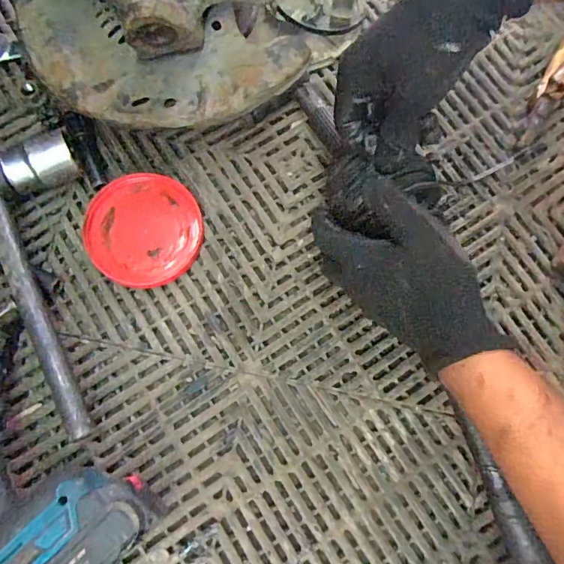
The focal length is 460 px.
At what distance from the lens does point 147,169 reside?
43.0cm

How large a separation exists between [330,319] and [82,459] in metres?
0.23

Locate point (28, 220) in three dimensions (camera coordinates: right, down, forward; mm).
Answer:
(-228, -56, 410)

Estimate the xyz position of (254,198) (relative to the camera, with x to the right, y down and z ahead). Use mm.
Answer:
(-26, -79, 431)

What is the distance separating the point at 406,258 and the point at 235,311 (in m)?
0.17

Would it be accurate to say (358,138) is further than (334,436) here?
No

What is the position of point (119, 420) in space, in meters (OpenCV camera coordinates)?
(-0.134, 0.114, 0.378)

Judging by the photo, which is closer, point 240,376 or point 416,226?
point 416,226

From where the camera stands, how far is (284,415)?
1.272 ft

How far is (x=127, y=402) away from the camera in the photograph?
1.251 ft

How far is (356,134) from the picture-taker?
348mm

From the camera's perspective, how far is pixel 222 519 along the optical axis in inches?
14.35

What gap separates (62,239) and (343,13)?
35.6 cm

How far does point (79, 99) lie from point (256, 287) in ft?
0.69

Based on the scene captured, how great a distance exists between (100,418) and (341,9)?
45.2 cm

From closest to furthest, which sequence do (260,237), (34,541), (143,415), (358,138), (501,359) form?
(501,359) < (34,541) < (358,138) < (143,415) < (260,237)

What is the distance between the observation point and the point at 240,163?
43.7cm

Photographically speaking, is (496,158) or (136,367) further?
(496,158)

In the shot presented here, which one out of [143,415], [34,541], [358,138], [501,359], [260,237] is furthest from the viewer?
[260,237]

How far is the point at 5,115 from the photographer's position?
1.405ft

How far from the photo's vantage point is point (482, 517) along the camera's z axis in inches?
14.64

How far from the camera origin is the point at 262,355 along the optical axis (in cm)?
39.8

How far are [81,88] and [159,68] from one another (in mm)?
65
